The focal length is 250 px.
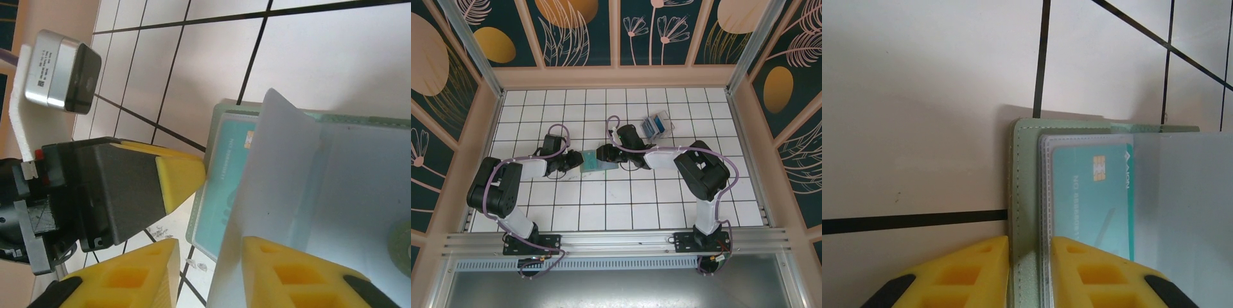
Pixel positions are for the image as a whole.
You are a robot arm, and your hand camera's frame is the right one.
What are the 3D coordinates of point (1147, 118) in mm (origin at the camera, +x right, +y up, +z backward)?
(72, 22, -150)

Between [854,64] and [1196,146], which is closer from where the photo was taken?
[854,64]

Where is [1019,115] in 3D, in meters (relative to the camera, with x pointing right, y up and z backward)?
(-0.003, 0.015, -0.098)

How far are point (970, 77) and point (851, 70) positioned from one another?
0.111 ft

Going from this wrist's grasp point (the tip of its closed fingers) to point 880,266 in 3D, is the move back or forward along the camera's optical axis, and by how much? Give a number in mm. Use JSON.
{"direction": "back", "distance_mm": 21}

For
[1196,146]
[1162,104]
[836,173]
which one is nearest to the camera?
[836,173]

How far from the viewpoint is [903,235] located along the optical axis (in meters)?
0.076

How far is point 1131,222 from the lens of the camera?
0.130 m

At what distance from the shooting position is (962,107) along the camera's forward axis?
0.278ft

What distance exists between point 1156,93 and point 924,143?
138 millimetres

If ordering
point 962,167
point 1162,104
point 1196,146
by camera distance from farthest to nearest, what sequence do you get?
point 1162,104, point 1196,146, point 962,167

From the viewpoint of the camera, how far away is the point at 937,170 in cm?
8.1

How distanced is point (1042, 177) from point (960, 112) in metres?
0.038

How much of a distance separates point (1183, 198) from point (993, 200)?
0.087m

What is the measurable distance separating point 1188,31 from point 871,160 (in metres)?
0.207

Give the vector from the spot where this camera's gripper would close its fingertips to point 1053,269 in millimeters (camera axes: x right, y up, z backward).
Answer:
(8, -5, 8)

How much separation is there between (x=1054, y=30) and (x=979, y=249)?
90 mm

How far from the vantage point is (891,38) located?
7.2 cm

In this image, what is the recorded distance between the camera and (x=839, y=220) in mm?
67

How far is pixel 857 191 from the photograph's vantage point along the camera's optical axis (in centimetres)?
6.9

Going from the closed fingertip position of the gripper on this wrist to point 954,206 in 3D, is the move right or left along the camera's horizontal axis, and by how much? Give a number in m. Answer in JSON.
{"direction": "left", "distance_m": 0.026}

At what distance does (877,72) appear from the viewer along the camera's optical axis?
70mm

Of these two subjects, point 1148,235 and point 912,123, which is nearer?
point 912,123

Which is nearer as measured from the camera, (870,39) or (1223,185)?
(870,39)

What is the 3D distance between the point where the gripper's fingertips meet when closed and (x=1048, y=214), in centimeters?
1.4

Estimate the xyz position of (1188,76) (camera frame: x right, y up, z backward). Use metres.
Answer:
(0.115, 0.056, -0.178)

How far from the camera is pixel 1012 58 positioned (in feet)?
0.312
